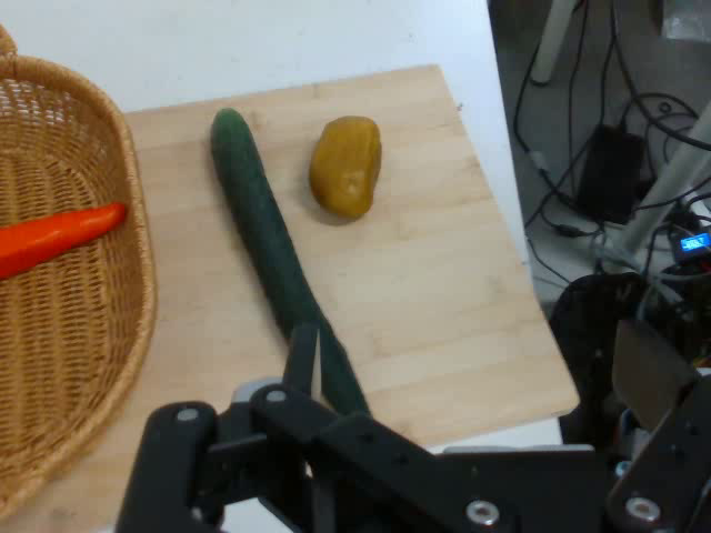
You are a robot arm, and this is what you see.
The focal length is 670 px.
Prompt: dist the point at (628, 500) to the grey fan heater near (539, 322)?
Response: not in frame

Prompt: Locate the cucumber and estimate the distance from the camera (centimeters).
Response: (266, 239), 52.1 cm

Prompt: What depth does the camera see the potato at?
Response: 54.2 cm

